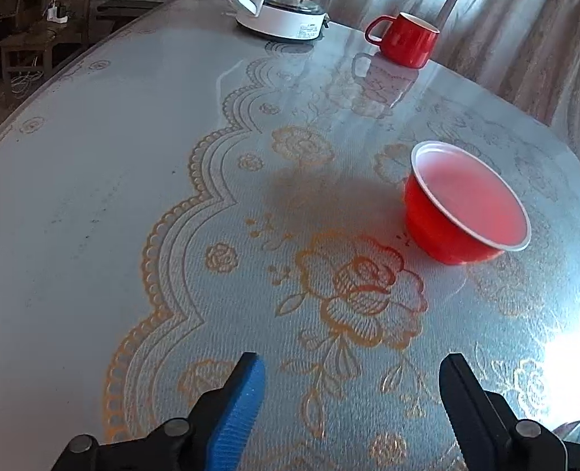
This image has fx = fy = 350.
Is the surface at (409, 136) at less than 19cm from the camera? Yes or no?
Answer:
no
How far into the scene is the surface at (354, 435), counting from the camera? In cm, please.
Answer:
15.6
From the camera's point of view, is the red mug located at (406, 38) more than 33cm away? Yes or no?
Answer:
yes
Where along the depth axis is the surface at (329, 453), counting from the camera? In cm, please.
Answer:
14.8
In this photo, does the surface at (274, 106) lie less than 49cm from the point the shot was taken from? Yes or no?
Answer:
yes
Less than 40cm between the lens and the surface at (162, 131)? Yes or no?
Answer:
yes
